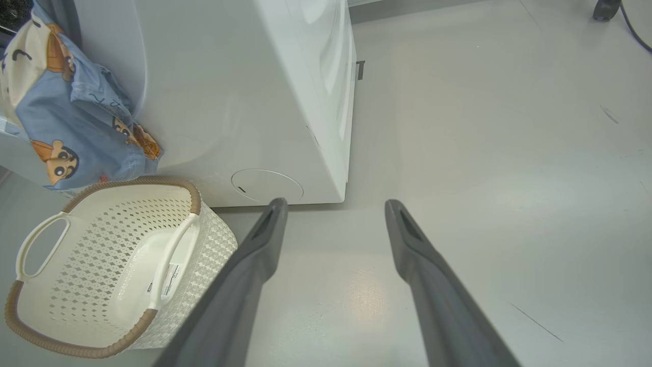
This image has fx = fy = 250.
depth of the point at <583, 50>
A rough figure will do. Answer in a sentence.
It's about 0.51 meters away.
If I drew a straight line from the point at <355, 210> to the washing machine at <228, 102>, how long would it be? A rough figure will do. Answer in a sentence.
That's roughly 0.27 meters.
Tell me how far into the scene the washing machine at <228, 102> sits, measured from the camera. A rough figure will do. Tell me briefly.
0.25 meters, roughly.
Give me the depth of the point at <551, 79>. A rough figure will do. Tell me briefly.
Around 0.49 meters.
Estimate how far from the lens the point at <502, 78> is. A rough figure will do. Tell me briefly.
Depth: 0.52 meters.
